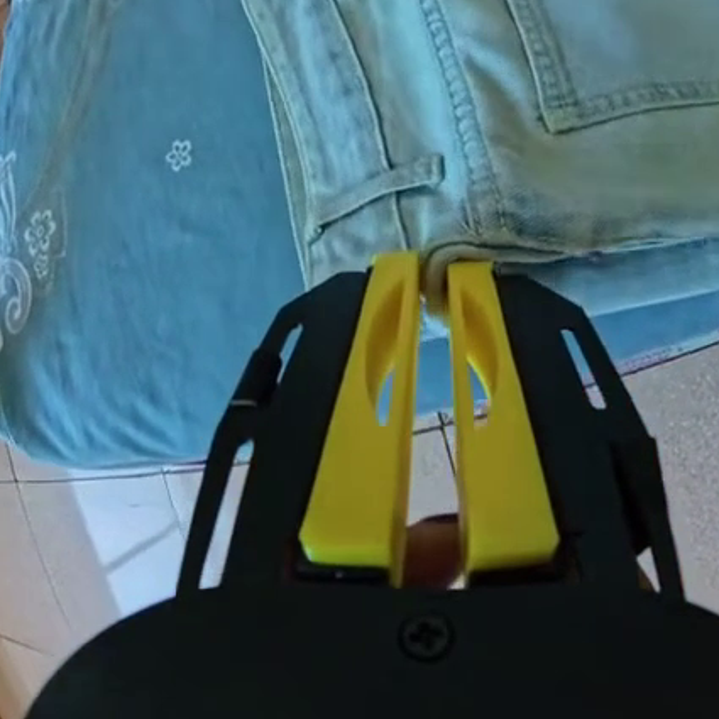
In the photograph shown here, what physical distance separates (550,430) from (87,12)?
490 mm

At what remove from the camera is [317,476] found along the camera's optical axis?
76 millimetres

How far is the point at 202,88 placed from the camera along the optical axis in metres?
0.29

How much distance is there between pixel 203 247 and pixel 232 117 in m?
0.09

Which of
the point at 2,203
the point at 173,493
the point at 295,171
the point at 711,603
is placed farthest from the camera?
the point at 173,493

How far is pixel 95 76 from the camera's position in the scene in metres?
0.32

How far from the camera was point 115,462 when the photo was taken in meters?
0.36

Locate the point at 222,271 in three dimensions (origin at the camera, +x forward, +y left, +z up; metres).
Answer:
(0.288, 0.086, 0.053)

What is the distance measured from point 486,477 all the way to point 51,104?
17.89 inches

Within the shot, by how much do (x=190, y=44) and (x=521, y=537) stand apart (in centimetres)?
36.9

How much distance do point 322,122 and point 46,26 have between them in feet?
1.16

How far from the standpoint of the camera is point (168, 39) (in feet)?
0.97

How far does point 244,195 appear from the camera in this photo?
0.922ft

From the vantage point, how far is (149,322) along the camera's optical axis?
30.7cm

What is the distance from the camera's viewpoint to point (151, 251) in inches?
11.93

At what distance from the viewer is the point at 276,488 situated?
7.5cm

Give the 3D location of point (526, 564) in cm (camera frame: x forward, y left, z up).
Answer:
(6.4, -2.3, -3.1)

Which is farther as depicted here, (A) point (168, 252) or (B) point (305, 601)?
(A) point (168, 252)

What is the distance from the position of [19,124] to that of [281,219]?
1.005 feet

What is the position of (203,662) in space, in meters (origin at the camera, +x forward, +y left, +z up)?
(0.052, 0.020, -0.038)

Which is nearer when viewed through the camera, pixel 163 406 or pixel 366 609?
pixel 366 609

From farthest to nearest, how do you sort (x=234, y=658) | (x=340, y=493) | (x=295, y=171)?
(x=295, y=171)
(x=340, y=493)
(x=234, y=658)

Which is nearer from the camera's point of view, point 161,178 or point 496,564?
point 496,564
